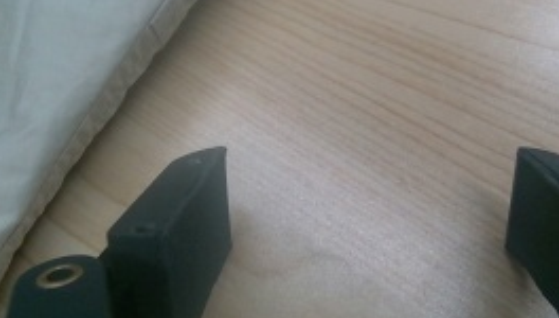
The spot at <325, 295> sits 0.10 m from the camera.
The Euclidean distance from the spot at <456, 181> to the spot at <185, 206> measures 0.07 m.
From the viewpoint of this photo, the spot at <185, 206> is 0.07 m away.
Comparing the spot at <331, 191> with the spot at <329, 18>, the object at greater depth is the spot at <329, 18>.
